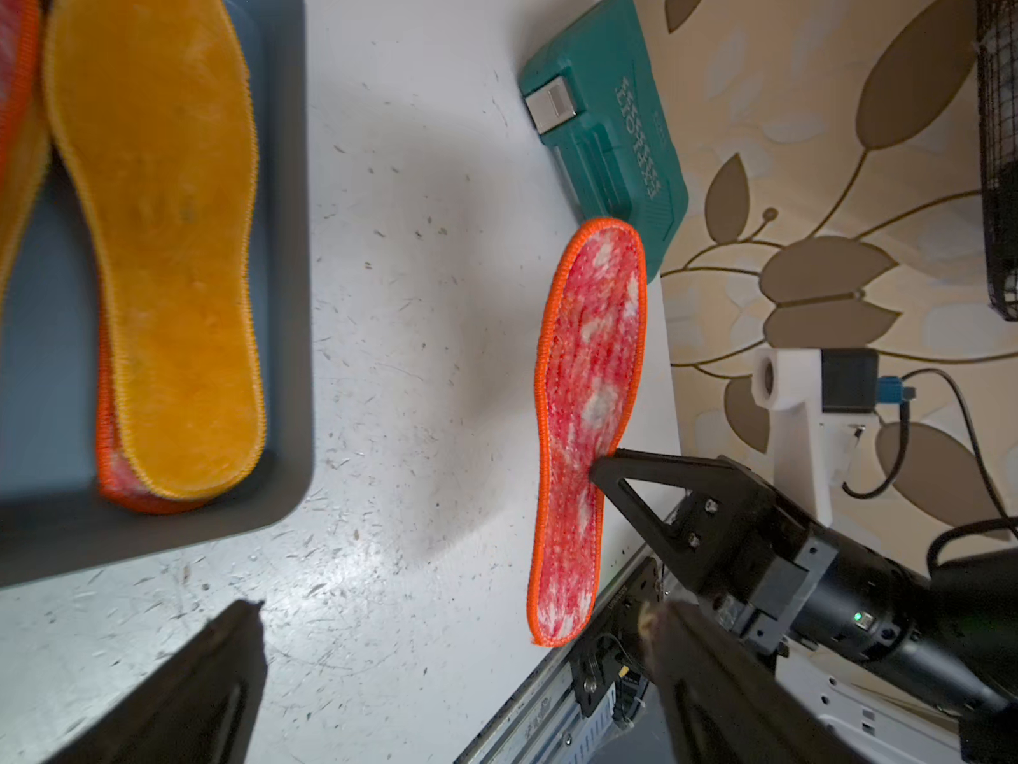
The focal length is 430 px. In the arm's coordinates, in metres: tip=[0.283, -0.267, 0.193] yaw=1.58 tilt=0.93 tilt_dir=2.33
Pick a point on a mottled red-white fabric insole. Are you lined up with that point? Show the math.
Mottled red-white fabric insole: at (593, 332)
Where the gripper would land if lowered straight down: (243, 522)
Offset right in the image: about 0.157 m
Offset up in the image: about 0.093 m
Image right, in the arm's axes = (cos(yaw), sin(yaw)) = (cos(1.58), sin(1.58)) = (-0.009, 1.000)
Image up, in the arm's axes = (-sin(yaw), cos(yaw)) = (-1.000, -0.009)
Move = offset right * image right + offset up * image up = 0.157 * (-0.009, 1.000) + 0.093 * (-1.000, -0.009) = (-0.094, 0.156) m
Goal = tip + move = (0.283, -0.267) + (-0.094, 0.156) = (0.189, -0.111) m
Length of the move = sqrt((-0.094)^2 + 0.156^2) = 0.182 m
Lined up (within 0.02 m)? 0.182 >= 0.02, so no
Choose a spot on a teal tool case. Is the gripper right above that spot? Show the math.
Teal tool case: at (588, 88)
Where the gripper would land if lowered straight down: (243, 522)
Offset right in the image: about 0.267 m
Offset up in the image: about 0.331 m
Image right, in the arm's axes = (cos(yaw), sin(yaw)) = (cos(1.58), sin(1.58)) = (-0.009, 1.000)
Image up, in the arm's axes = (-sin(yaw), cos(yaw)) = (-1.000, -0.009)
Move = offset right * image right + offset up * image up = 0.267 * (-0.009, 1.000) + 0.331 * (-1.000, -0.009) = (-0.333, 0.264) m
Goal = tip + move = (0.283, -0.267) + (-0.333, 0.264) = (-0.050, -0.003) m
Length of the move = sqrt((-0.333)^2 + 0.264^2) = 0.425 m
Lined up (within 0.02 m)? 0.425 >= 0.02, so no
